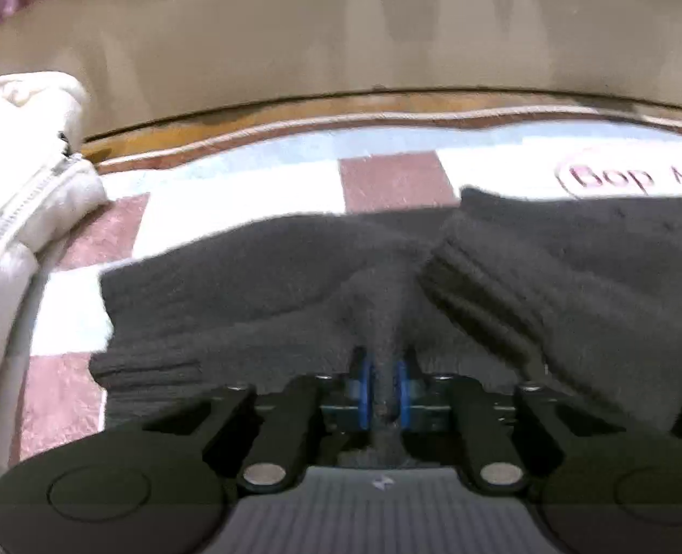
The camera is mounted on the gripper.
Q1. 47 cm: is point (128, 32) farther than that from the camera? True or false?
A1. false

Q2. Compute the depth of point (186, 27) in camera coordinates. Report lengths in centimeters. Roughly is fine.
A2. It's about 27 cm away.

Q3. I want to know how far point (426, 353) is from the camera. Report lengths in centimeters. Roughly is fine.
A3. Maybe 15 cm.

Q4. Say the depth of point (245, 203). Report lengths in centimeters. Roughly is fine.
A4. Roughly 25 cm.

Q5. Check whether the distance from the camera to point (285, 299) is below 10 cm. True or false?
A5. false

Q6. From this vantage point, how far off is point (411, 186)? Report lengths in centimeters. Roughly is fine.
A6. Somewhere near 25 cm.

